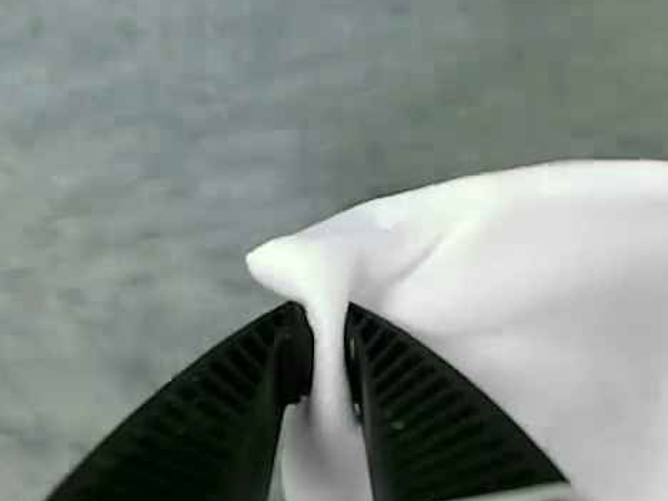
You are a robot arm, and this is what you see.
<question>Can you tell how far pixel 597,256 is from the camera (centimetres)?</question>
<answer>About 15 cm from the camera.</answer>
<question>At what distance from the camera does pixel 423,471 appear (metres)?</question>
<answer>Looks like 0.09 m.</answer>
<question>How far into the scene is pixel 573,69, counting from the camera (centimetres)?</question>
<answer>I'd say 15 cm.</answer>
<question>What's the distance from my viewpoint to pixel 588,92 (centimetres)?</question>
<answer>Maybe 15 cm.</answer>
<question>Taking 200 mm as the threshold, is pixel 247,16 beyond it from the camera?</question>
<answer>Nope.</answer>
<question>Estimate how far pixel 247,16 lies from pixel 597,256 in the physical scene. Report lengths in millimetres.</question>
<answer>~94 mm</answer>
